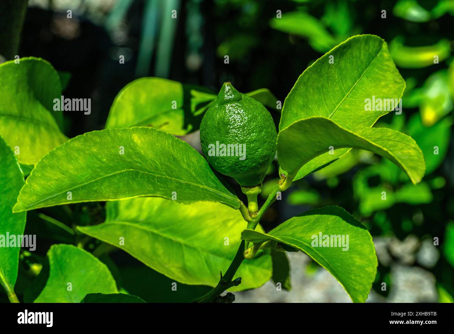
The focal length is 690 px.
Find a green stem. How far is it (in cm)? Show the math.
Location: (243, 245)
Edges: (211, 302), (284, 176)
Size in the image = sqrt((284 - 211)^2 + (302 - 176)^2) = 146 px
Actual size ≈ 6.8 cm
Distance from the camera = focal length * actual size / size in the image = 690 * 6.8 / 146 = 32.1 cm
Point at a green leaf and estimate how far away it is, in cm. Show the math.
Location: (121, 171)
Edges: (28, 176), (210, 169)
Size in the image = sqrt((210 - 28)^2 + (176 - 169)^2) = 182 px
Actual size ≈ 8.1 cm
Distance from the camera = focal length * actual size / size in the image = 690 * 8.1 / 182 = 30.7 cm
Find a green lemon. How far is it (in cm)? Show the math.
Location: (238, 137)
Edges: (222, 85), (253, 185)
Size in the image = sqrt((253 - 222)^2 + (185 - 85)^2) = 105 px
Actual size ≈ 4.7 cm
Distance from the camera = focal length * actual size / size in the image = 690 * 4.7 / 105 = 30.9 cm
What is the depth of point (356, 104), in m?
0.327
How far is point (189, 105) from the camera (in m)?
0.424
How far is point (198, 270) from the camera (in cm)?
37.9
